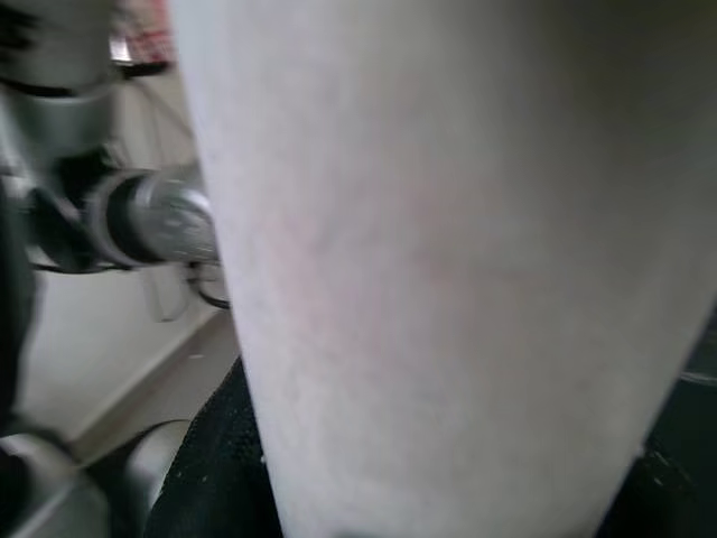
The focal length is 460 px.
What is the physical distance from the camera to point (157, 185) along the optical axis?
0.948 feet

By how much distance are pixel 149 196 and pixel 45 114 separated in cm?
7.1

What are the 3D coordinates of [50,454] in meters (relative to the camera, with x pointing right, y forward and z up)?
(-0.212, 0.304, -0.129)

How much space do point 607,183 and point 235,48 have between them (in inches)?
1.50

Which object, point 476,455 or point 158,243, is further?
point 158,243

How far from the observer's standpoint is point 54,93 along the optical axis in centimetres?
25.6

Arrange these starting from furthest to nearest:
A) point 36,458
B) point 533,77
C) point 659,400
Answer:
1. point 36,458
2. point 659,400
3. point 533,77

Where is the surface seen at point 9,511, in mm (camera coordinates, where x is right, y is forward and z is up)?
(-215, 273, -150)

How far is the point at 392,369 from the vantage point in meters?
0.051

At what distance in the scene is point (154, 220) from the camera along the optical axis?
0.959 feet

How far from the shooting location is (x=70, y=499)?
297 mm

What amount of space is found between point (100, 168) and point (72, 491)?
8.56 inches

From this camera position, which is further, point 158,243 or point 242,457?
point 158,243

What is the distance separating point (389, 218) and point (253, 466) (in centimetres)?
4.0

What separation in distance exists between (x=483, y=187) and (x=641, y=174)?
0.048 feet

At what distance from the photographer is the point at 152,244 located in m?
0.303

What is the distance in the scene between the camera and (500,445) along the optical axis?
55mm

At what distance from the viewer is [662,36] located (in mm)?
37

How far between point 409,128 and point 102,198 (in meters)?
0.318

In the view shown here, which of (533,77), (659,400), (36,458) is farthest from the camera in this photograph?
(36,458)

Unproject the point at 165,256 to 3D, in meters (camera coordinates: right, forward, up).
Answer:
(-0.136, 0.310, 0.006)

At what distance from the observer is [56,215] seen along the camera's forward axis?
0.306m

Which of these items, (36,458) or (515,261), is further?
(36,458)
